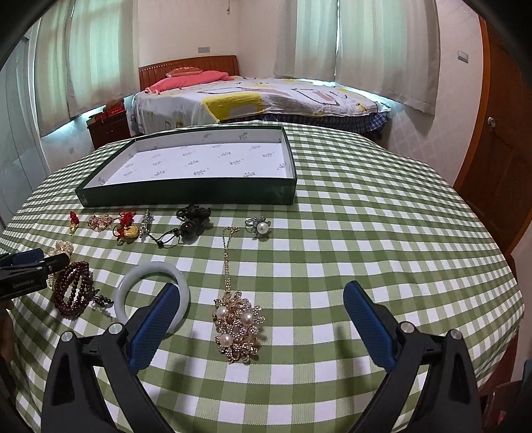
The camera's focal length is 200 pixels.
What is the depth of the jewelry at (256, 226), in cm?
19.0
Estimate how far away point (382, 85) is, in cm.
102.4
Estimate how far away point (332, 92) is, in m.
1.03
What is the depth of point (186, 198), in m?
0.23
